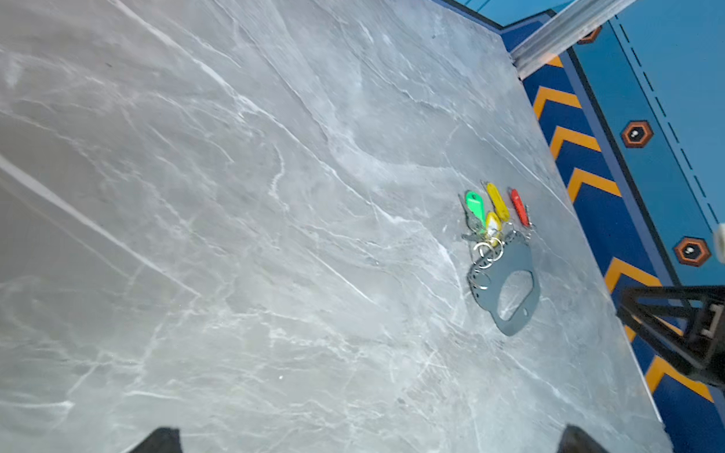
How far does the spot at x=353, y=310 lie from the point of view of this shot in m? Reply in plain English.
The spot at x=353, y=310 sits about 0.282 meters away.
How far does the spot at x=432, y=43 lie from the point of view of this shot in m? Reply in plain English.
The spot at x=432, y=43 sits about 0.510 meters away.
How far does the spot at x=420, y=291 lie from the point of view of this shot in m? Reply in plain English.
The spot at x=420, y=291 sits about 0.334 meters away.
